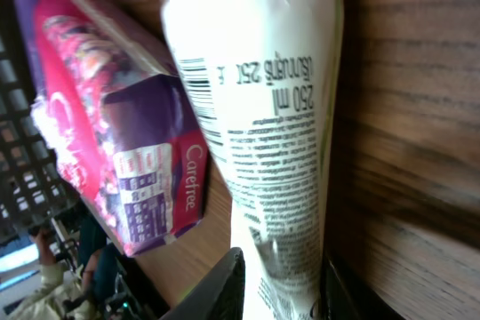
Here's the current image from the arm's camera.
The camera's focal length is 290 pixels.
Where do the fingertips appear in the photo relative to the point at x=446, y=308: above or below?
above
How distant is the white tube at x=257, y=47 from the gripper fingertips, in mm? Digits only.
67
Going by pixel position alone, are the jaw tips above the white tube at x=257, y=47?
no
